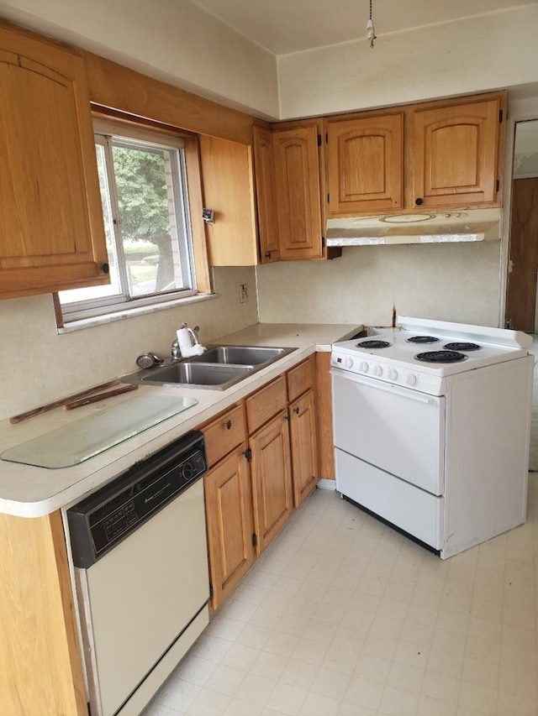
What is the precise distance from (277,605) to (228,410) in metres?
0.85

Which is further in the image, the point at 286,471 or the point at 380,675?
the point at 286,471

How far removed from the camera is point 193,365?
8.55 feet

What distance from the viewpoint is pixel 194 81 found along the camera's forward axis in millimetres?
2299

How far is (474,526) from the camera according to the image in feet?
8.21

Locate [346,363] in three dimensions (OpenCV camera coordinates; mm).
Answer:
(405, 31, 2779)

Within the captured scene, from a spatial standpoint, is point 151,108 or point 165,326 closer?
point 151,108

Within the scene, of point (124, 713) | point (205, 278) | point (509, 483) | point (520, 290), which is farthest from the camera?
point (520, 290)

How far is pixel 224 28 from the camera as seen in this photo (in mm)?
2527

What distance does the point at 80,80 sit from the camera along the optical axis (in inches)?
69.5

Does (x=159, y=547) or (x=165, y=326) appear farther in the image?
(x=165, y=326)

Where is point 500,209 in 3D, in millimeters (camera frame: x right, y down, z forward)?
(1205, -774, 2779)

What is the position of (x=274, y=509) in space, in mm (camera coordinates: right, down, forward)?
(26, 716, 2512)

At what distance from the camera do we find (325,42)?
113 inches

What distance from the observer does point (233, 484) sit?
2125mm

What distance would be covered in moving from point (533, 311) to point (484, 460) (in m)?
5.51

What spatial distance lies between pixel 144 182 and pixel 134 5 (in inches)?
35.8

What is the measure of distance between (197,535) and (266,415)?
0.69m

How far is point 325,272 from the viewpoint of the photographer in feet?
11.6

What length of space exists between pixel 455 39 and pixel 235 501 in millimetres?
2481

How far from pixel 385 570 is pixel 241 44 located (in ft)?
8.61

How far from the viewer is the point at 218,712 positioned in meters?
1.71

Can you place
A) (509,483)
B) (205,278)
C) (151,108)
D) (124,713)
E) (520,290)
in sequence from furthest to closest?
1. (520,290)
2. (205,278)
3. (509,483)
4. (151,108)
5. (124,713)
